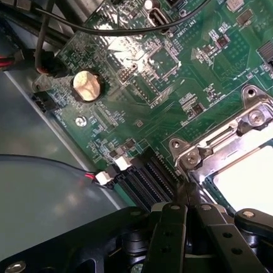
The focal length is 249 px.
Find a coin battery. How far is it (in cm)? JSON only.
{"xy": [87, 85], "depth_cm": 16.3}
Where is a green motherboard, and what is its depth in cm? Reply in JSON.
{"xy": [153, 65], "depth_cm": 15.3}
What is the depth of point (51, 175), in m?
0.157
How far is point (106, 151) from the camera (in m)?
0.181
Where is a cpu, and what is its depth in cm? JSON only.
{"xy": [257, 178], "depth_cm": 14.8}
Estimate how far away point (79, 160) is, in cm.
18.2
